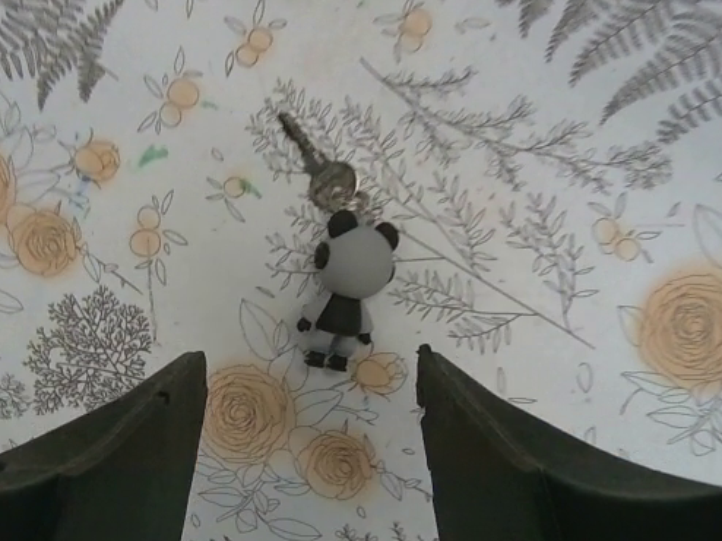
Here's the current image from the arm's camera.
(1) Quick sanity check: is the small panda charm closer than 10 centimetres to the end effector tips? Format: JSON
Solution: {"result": true}
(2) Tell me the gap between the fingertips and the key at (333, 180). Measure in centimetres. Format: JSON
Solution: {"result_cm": 9}
